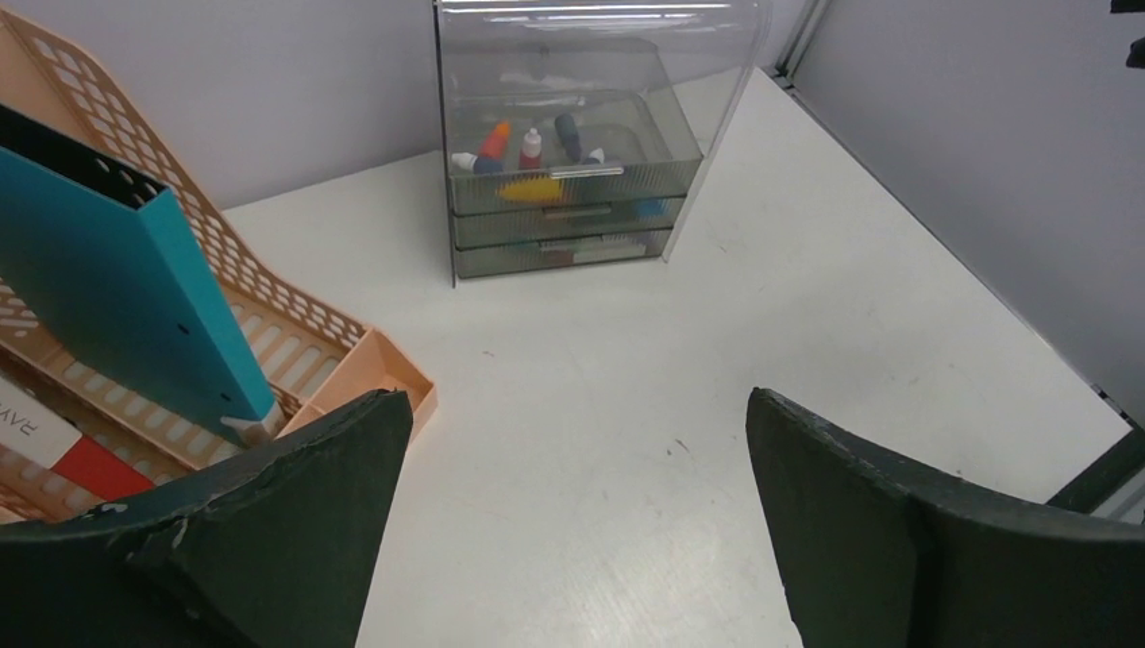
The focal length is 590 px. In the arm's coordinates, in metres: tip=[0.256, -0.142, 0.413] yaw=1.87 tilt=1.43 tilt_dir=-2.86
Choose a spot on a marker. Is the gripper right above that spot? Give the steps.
Marker: pixel (531, 145)
Going straight down, the gripper lands at: (495, 602)
Error right in the picture: about -0.008 m, ignoring height (the point only appears right of the landing spot because of the viewpoint)
Error up in the picture: about 0.335 m
Picture right, in the arm's axes = (cos(yaw), sin(yaw)) = (cos(1.87), sin(1.87)) = (-0.295, 0.956)
Picture up, in the arm's axes = (-sin(yaw), cos(yaw)) = (-0.956, -0.295)
Move = error right * picture right + error up * picture up = -0.008 * (-0.295, 0.956) + 0.335 * (-0.956, -0.295) = (-0.318, -0.106) m
Target = tip + move = (0.256, -0.142) + (-0.318, -0.106) = (-0.062, -0.248) m
Distance to move = sqrt((-0.318)^2 + (-0.106)^2) = 0.335 m
Lined up (within 0.02 m)? 0.335 >= 0.02, so no
